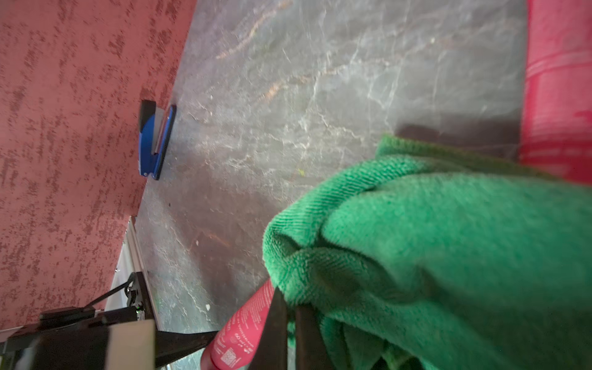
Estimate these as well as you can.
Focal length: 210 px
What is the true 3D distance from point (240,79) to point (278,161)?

15 centimeters

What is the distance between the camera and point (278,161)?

20 centimeters

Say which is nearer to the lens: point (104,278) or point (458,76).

point (458,76)

